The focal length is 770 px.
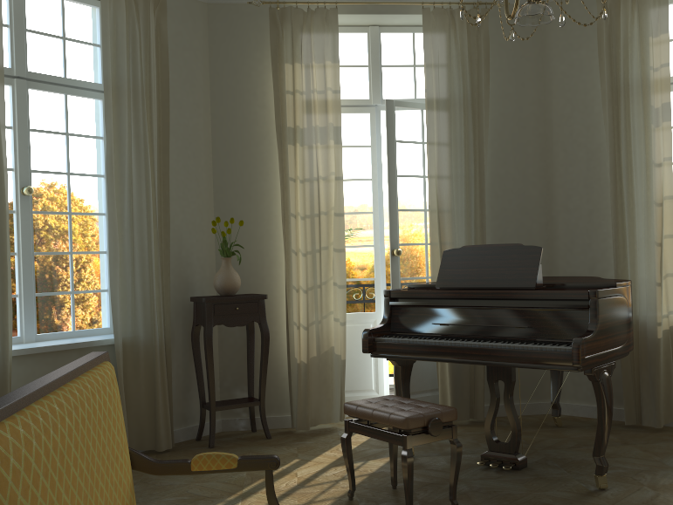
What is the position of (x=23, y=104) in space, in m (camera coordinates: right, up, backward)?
(-2.17, 1.03, -5.46)

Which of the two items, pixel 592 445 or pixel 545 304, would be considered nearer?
pixel 545 304

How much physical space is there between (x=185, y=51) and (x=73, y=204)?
1.50 m

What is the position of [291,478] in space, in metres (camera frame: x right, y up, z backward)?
(-0.29, -1.43, -4.88)

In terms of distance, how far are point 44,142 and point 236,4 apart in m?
1.93

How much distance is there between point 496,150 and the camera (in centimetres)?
652

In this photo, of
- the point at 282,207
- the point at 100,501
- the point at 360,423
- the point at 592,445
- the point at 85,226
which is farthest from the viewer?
the point at 282,207

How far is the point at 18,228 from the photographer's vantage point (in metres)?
5.43

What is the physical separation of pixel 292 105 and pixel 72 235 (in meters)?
1.95

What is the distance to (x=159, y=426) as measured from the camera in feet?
18.4

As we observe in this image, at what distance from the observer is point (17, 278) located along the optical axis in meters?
5.42

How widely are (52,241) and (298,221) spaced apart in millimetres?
1846

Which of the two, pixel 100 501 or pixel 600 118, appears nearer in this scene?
pixel 100 501

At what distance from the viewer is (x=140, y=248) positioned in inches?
221

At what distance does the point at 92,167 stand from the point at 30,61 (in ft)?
2.78

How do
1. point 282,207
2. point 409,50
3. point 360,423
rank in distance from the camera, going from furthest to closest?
point 409,50, point 282,207, point 360,423

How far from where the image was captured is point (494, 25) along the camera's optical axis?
653cm

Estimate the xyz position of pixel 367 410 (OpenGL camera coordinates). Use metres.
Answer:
(0.17, -0.86, -4.21)

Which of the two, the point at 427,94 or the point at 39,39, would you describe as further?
the point at 427,94

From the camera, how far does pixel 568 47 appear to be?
6398mm

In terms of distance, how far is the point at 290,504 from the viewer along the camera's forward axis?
4.35 metres

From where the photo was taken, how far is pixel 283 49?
6.26m

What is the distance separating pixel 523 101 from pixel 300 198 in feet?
6.83
